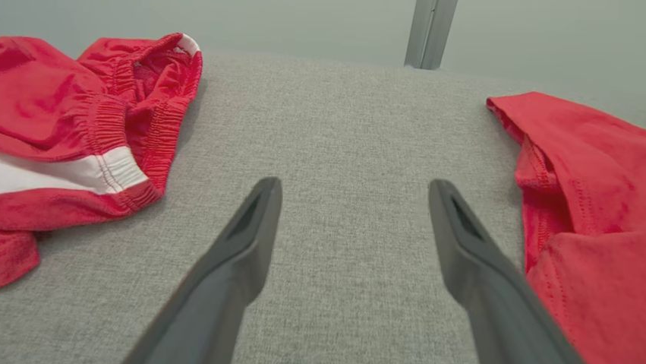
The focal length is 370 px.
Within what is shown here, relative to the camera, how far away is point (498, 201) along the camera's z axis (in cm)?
22.9

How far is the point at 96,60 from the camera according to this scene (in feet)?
0.903

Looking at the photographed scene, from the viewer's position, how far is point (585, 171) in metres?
0.212

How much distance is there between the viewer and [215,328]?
69 millimetres

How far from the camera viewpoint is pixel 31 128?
20.3 centimetres

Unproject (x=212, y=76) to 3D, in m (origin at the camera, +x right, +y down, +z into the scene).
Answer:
(-0.102, -0.098, 0.344)

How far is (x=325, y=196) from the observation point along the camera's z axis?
0.227 metres

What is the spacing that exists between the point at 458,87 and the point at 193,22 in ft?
1.759

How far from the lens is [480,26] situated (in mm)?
665

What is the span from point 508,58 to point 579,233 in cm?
62.0

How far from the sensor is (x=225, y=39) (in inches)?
27.78

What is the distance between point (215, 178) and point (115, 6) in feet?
2.061

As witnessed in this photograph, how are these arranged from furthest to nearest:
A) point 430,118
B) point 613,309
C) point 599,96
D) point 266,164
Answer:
point 599,96 → point 430,118 → point 266,164 → point 613,309

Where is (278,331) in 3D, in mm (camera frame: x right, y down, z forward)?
(-19, 66, 166)

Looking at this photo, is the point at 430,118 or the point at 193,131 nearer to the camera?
the point at 193,131

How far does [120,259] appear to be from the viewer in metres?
0.190

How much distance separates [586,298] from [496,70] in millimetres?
663

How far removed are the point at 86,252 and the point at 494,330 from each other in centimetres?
19.7

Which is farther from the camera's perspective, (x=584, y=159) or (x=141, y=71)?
(x=141, y=71)

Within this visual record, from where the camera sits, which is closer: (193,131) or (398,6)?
(193,131)

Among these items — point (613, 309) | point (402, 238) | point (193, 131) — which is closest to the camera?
point (613, 309)

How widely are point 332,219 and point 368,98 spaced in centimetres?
15.2

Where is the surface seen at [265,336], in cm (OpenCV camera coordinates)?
(-2.5, 6.7, 16.5)
